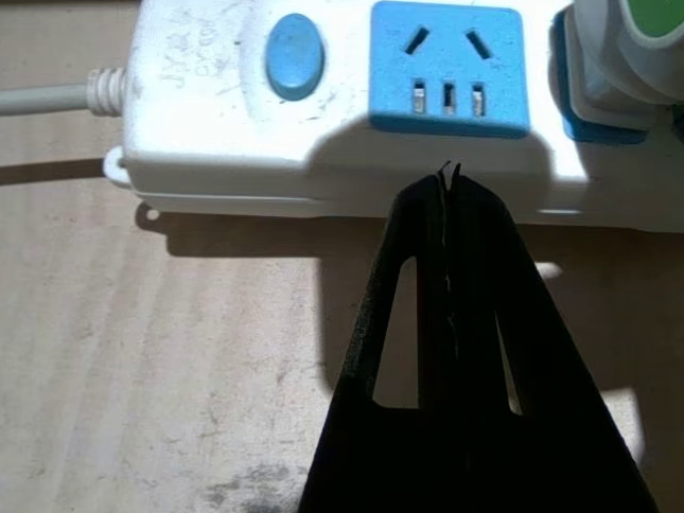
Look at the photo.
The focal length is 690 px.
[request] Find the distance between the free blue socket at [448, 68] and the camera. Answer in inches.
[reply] 5.1 in, roughly.
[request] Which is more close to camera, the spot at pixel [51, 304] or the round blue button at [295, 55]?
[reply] Closer: the round blue button at [295, 55]
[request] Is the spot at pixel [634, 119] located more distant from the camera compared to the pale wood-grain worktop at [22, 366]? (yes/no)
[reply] no
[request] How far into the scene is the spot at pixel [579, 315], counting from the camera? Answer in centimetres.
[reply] I'd estimate 17.1 cm.
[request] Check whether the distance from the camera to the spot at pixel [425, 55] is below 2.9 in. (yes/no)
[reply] no
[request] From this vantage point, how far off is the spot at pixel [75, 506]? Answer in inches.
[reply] The camera is 6.3 in from the spot at pixel [75, 506].
